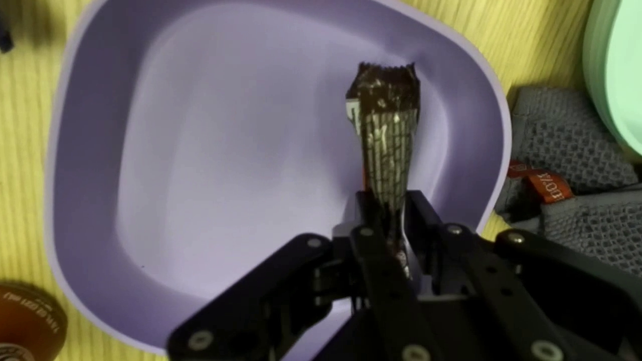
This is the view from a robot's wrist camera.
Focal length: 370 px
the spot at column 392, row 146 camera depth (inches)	6
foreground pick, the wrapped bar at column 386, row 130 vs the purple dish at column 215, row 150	wrapped bar
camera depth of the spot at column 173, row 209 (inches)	7
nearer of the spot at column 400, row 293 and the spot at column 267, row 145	spot at column 400, row 293
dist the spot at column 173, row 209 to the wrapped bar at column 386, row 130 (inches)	4
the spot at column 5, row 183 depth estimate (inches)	7
